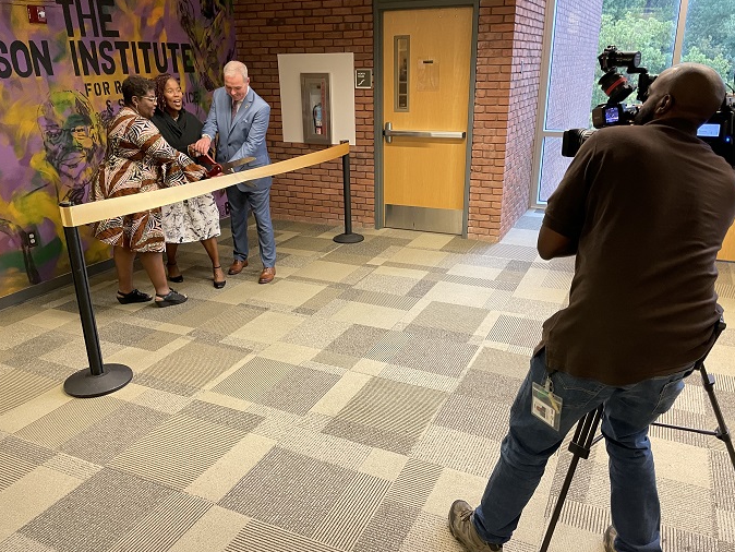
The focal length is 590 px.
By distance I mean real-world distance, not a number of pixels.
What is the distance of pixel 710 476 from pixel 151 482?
225cm

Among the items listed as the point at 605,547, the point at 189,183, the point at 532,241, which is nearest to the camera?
the point at 605,547

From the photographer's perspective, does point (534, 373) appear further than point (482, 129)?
No

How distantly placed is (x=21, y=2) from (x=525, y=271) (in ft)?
13.2

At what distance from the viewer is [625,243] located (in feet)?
4.41

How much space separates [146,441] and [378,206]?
3670mm

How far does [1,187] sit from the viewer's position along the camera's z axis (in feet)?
13.0

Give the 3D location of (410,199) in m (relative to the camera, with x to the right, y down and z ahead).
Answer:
(0.42, -0.75, 5.68)

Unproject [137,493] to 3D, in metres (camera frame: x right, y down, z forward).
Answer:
(-0.90, 0.85, 2.29)

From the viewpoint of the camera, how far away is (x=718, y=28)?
5.20 meters

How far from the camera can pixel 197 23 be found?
5.48 metres

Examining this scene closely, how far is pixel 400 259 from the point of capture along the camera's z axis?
498 cm

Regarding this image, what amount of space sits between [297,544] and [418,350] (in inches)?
61.2

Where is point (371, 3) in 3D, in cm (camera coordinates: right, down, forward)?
(3, -243, 526)

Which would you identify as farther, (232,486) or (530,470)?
(232,486)

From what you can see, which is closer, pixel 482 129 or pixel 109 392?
pixel 109 392

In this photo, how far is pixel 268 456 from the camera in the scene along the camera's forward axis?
2.50 m

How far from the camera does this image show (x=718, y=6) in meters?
5.15

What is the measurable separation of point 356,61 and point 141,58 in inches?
74.1

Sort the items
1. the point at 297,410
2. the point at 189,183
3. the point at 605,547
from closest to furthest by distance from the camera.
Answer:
the point at 605,547 < the point at 297,410 < the point at 189,183

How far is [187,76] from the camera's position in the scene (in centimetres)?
542

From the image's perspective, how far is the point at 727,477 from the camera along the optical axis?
91.3 inches

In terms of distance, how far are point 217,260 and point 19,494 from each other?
238 centimetres
